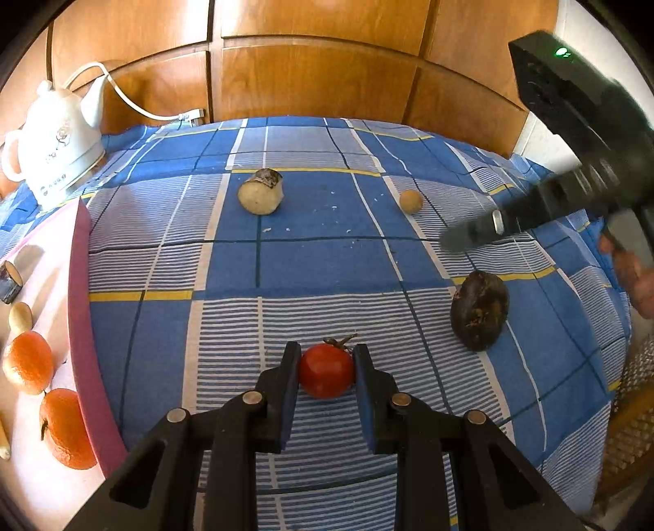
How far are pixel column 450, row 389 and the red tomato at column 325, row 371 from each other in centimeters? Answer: 7.5 centimetres
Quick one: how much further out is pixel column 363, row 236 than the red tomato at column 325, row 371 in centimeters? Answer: 9.0 centimetres
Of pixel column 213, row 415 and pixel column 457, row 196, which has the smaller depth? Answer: pixel column 213, row 415
